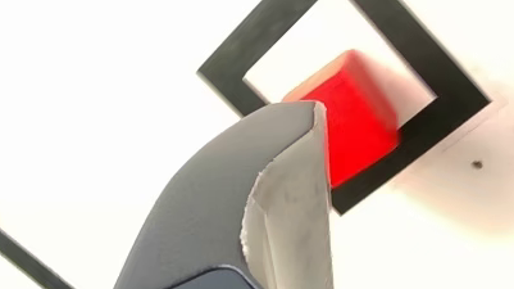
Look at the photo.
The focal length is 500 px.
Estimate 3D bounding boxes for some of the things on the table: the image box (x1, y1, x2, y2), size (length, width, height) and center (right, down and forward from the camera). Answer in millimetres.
- red block: [283, 50, 399, 186]; [43, 34, 44]; [40, -16, 219] mm

